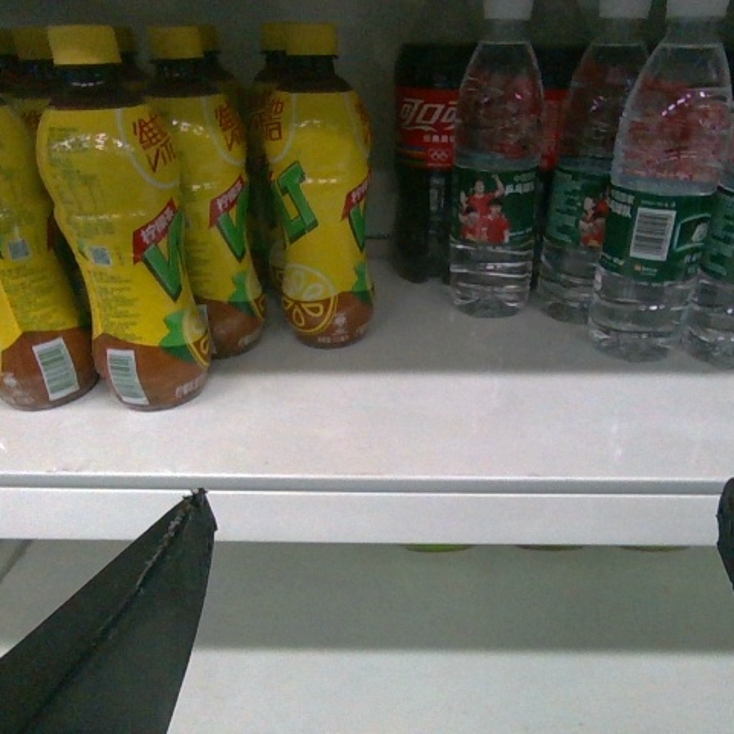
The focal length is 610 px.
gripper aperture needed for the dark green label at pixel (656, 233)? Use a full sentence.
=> A grasp on the dark green label at pixel (656, 233) requires a jaw opening of about 5.8cm.
